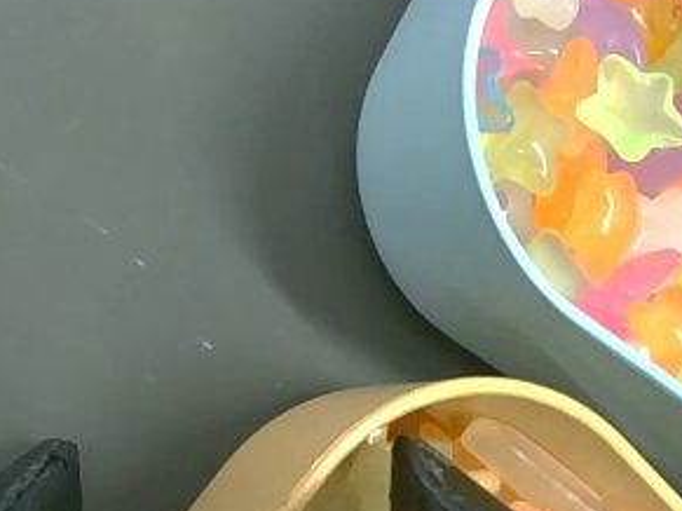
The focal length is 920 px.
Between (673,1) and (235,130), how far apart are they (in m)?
0.09

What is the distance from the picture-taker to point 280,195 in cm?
17.0

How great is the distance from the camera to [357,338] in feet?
0.57

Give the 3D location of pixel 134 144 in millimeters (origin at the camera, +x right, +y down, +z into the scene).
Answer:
(-36, -19, 159)

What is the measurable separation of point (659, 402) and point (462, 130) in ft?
0.19

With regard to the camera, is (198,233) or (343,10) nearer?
(198,233)

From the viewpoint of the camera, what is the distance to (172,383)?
0.511 ft

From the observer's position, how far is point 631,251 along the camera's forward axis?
7.41 inches

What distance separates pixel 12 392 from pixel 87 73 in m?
0.06

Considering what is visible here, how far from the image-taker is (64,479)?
127mm

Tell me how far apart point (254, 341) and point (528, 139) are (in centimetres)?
6.3

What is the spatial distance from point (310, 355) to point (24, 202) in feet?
0.19

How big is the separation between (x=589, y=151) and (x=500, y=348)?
0.04 m

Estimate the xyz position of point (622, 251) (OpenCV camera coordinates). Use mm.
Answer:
(54, 0, 187)

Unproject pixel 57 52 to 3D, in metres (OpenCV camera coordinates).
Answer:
(-0.048, -0.035, 0.155)

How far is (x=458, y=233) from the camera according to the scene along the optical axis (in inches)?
5.84

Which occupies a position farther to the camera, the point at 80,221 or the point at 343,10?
the point at 343,10

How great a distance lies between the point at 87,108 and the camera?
0.512ft

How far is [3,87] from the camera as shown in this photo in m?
0.15

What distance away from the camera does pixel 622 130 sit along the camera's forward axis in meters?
0.18
